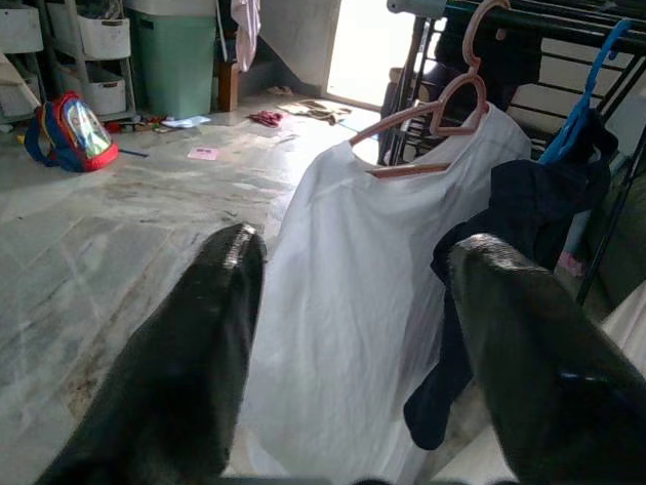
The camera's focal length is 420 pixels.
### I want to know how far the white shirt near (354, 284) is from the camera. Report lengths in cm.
Looks like 45 cm.

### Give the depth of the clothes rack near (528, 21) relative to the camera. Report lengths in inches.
Depth: 16 in.

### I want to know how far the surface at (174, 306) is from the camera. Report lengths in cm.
Close to 7 cm.

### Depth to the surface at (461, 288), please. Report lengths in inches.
Its depth is about 4 in.

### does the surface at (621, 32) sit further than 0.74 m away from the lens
no

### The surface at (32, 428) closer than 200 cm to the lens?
yes

